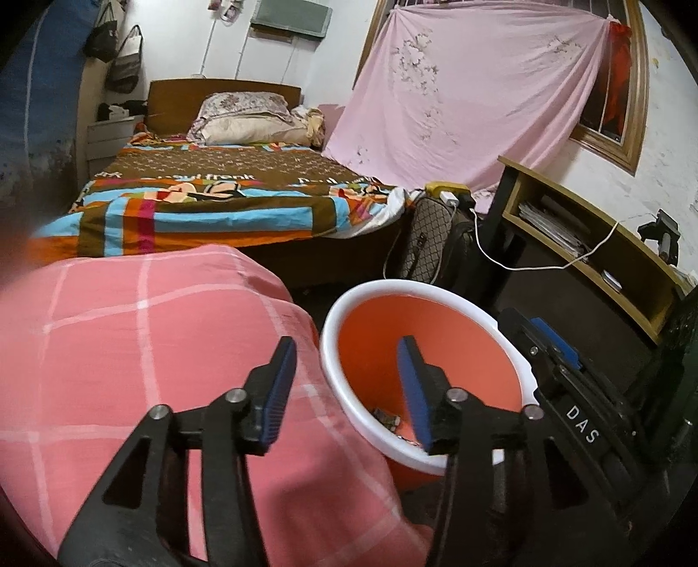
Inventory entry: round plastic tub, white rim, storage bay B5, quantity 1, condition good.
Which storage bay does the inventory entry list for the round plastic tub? The tub is listed in storage bay B5.
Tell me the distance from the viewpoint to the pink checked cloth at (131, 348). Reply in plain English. Estimated at 5.3 in.
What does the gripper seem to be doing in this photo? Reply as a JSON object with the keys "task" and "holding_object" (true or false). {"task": "reaching toward a round tub to pick up or drop off small items", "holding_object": false}
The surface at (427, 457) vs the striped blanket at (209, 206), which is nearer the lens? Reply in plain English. I'd say the surface at (427, 457).
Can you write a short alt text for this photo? Open gripper near a tub in a bedroom
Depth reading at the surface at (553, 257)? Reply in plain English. Depth: 19.4 in.
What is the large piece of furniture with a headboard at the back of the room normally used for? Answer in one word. Sleeping
